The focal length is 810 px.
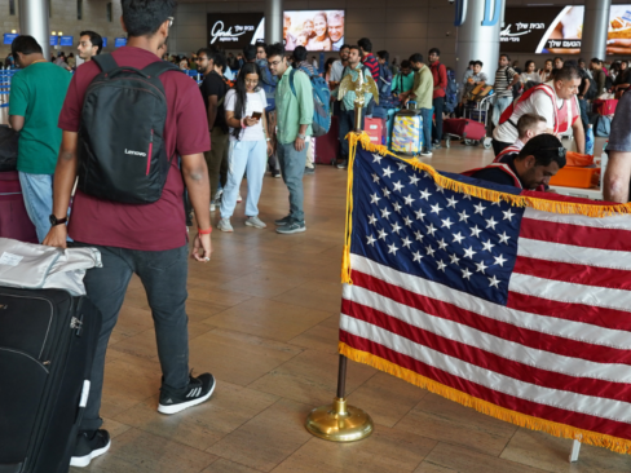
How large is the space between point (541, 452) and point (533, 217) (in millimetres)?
1106

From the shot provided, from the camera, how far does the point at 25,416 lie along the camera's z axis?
2.49 meters

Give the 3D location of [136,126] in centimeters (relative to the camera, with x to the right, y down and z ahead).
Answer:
(-66, -40, 293)

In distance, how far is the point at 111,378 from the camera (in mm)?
4167

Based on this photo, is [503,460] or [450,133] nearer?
[503,460]

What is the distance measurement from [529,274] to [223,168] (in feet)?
20.1

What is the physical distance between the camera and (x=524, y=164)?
409cm

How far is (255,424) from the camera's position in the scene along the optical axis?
3.68 metres

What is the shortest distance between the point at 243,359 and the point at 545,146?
1.96 metres

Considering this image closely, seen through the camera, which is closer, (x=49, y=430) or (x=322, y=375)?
(x=49, y=430)

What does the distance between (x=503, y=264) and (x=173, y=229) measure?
1312 millimetres

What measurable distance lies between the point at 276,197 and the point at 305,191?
1.68 feet

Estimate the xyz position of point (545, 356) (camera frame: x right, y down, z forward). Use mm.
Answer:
(856, 451, 3074)

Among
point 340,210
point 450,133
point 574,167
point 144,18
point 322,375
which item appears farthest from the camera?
point 450,133

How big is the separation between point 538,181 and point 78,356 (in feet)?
8.04

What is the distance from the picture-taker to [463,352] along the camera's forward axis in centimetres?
330

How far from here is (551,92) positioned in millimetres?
5878

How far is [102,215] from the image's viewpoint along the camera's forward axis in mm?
3144

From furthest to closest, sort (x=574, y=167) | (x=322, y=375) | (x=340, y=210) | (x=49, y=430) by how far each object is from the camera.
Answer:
1. (x=340, y=210)
2. (x=574, y=167)
3. (x=322, y=375)
4. (x=49, y=430)

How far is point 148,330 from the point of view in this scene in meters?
4.95

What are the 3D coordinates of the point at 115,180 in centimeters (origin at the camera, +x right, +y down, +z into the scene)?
(-75, -21, 299)

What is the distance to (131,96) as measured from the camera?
2906 mm

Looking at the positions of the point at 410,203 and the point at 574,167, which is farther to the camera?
the point at 574,167
